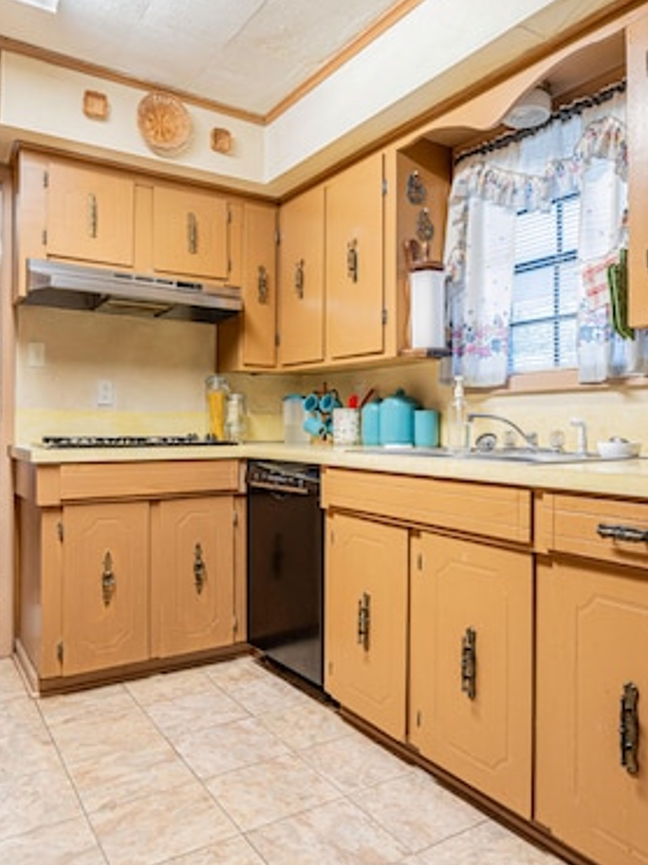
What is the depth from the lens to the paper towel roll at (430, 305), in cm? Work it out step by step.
Edges: (428, 267), (427, 352)
Actual size across the view ~ 32.7 cm
Apparent size = sqrt((428 - 427)**2 + (352 - 267)**2) = 85 px
Focal length ~ 690 px
Depth = focal length * actual size / apparent size = 690 * 32.7 / 85 = 265.4 cm
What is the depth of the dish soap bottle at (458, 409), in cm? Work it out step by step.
Edges: (458, 375), (458, 452)
Actual size across the view ~ 30.6 cm
Apparent size = 452 - 375 = 77 px
Depth = focal length * actual size / apparent size = 690 * 30.6 / 77 = 274.2 cm
